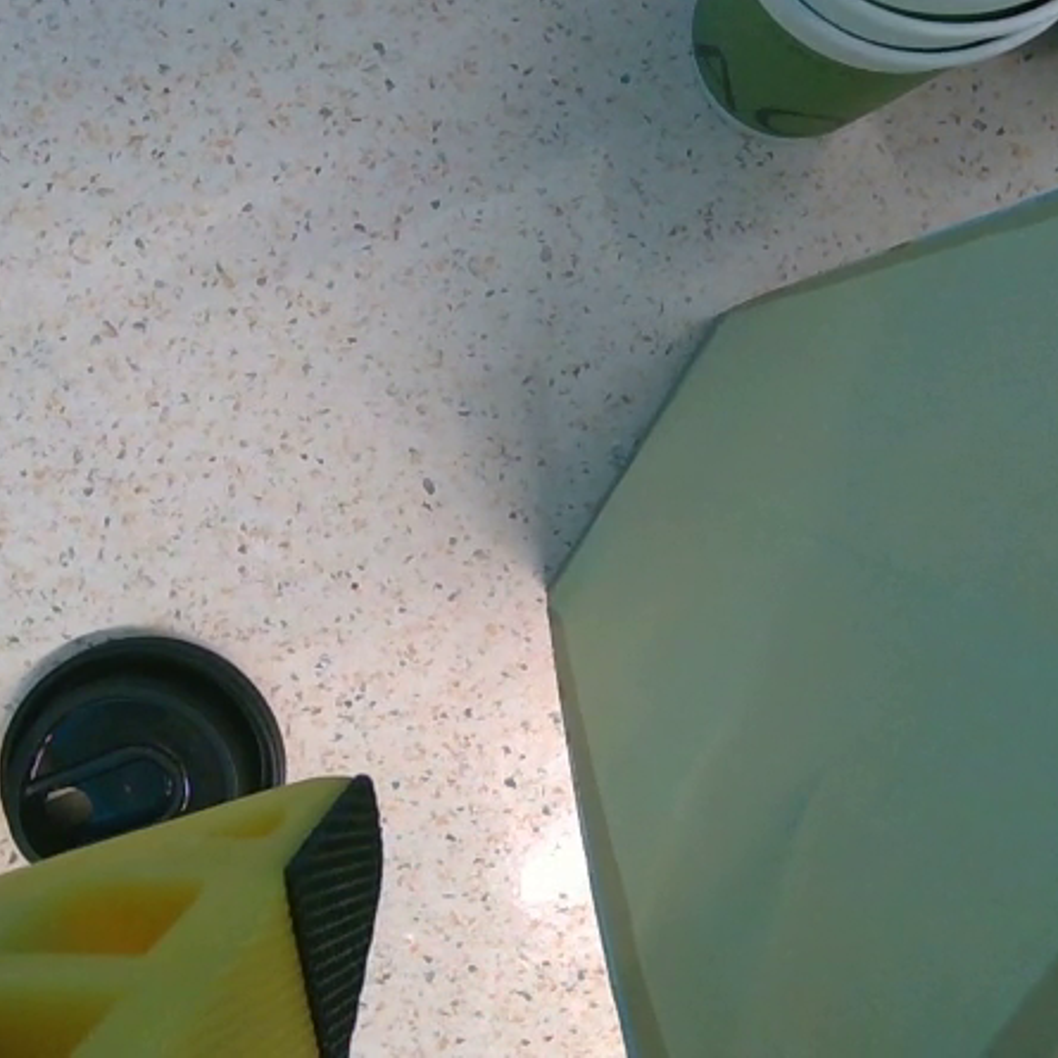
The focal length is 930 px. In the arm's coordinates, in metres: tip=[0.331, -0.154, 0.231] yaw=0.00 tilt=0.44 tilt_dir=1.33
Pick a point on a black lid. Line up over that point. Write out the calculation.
Black lid: pixel (143, 731)
Spot straight below the gripper: (524, 557)
Offset right in the image: about -0.121 m
Offset up in the image: about -0.052 m
Image right, in the arm's axes = (cos(yaw), sin(yaw)) = (cos(0.00), sin(0.00)) = (1.000, 0.000)
Image up, in the arm's axes = (-sin(yaw), cos(yaw)) = (0.000, 1.000)
Move = offset right * image right + offset up * image up = -0.121 * (1.000, 0.000) + (-0.052) * (0.000, 1.000) = (-0.121, -0.052) m
Goal = tip + move = (0.331, -0.154) + (-0.121, -0.052) = (0.210, -0.206) m
Length of the move = sqrt((-0.121)^2 + (-0.052)^2) = 0.132 m
Lined up before the move (within 0.02 m)? 0.132 >= 0.02, so no
